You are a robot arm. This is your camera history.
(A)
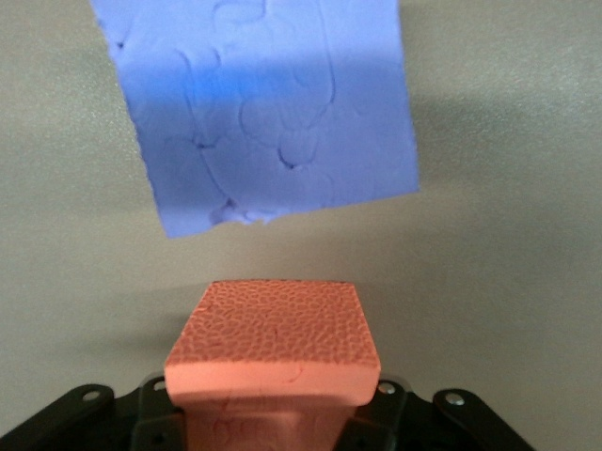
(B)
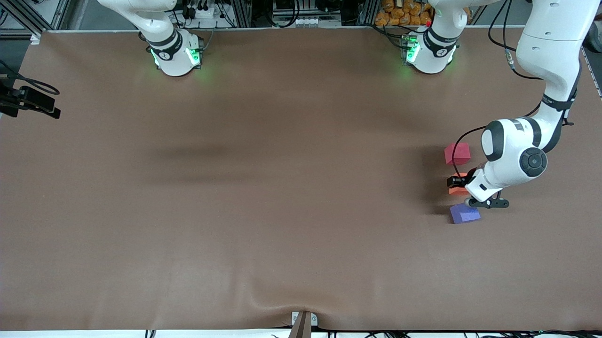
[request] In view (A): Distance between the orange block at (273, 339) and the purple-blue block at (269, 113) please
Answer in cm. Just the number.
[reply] 6.4
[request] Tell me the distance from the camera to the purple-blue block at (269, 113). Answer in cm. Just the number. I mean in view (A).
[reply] 7.9
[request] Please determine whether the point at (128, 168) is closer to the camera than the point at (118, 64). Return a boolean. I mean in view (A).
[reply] false
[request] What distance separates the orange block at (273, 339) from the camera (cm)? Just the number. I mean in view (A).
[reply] 10.7
